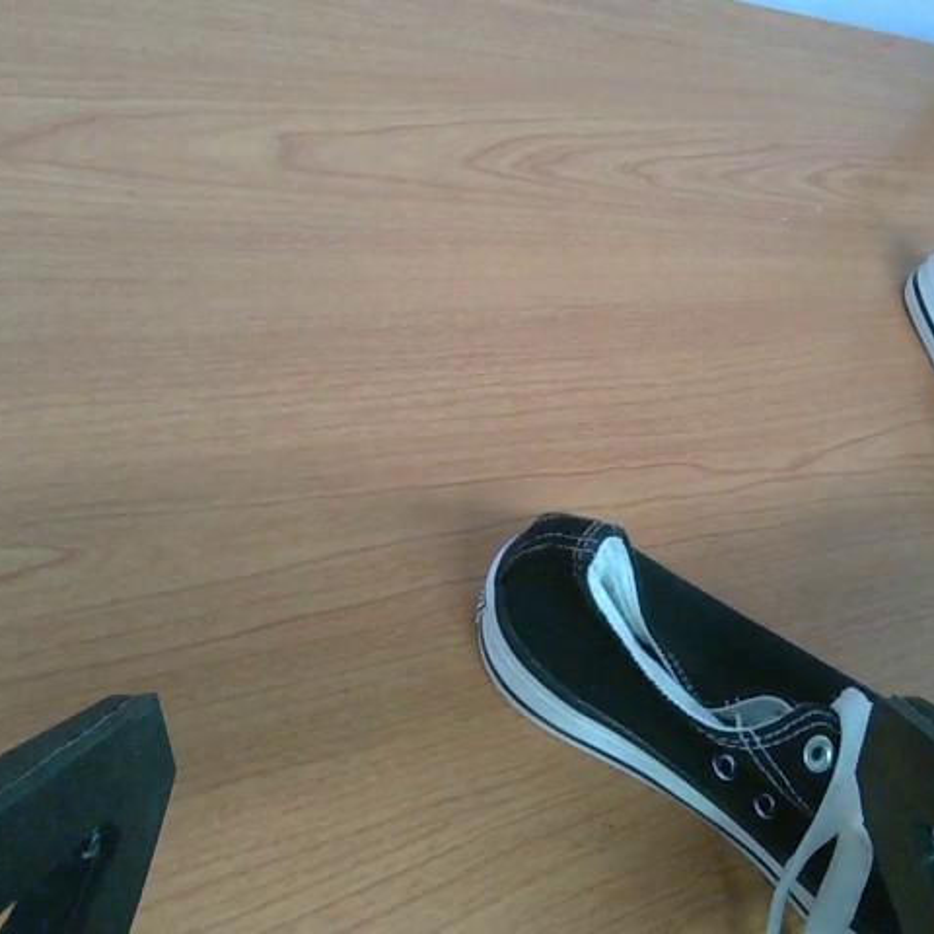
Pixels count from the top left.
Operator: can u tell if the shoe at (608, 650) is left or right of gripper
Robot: right
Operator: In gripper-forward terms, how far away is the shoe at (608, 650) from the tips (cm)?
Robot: about 10.5 cm
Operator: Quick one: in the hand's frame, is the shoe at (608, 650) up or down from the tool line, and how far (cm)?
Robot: 6.7 cm down
